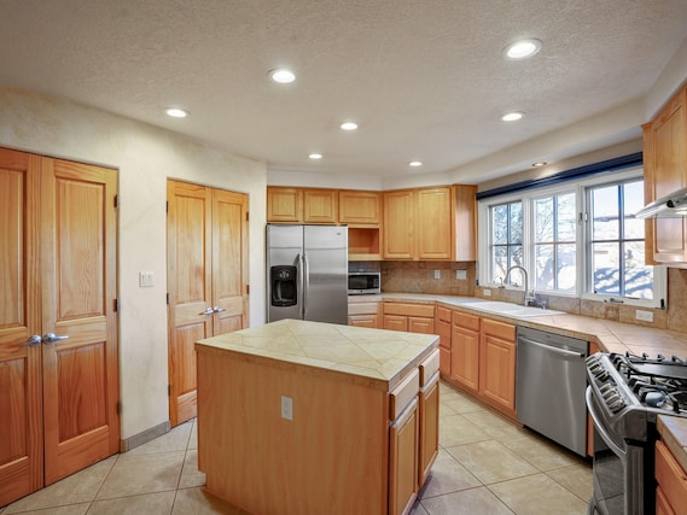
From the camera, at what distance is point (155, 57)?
5.98ft

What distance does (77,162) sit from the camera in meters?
2.36

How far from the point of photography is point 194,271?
316cm

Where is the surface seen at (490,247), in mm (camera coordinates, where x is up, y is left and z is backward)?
(112, -1715, -4421)

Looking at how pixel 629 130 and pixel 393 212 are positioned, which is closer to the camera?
pixel 629 130

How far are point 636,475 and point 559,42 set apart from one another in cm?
182

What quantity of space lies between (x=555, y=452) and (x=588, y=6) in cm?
269

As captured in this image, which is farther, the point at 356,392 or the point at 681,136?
the point at 681,136

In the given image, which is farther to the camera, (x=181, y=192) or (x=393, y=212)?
(x=393, y=212)

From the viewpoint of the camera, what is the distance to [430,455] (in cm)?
219

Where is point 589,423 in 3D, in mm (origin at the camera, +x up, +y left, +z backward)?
(-1077, -1586, -2468)

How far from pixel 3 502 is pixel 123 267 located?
1.47 metres

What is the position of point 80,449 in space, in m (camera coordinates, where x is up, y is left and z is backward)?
(-1.25, 1.72, -2.35)

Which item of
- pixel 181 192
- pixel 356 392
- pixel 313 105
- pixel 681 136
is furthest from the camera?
pixel 181 192

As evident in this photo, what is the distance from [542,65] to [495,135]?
1215 mm

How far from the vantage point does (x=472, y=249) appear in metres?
4.48

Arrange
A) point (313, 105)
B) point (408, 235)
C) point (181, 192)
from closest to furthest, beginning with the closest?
1. point (313, 105)
2. point (181, 192)
3. point (408, 235)

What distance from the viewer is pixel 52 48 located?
67.7 inches

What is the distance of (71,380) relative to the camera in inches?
91.1

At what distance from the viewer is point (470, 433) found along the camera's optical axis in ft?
9.65

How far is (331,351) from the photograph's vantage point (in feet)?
6.29

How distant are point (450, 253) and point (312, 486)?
10.5ft

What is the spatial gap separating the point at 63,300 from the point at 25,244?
405mm
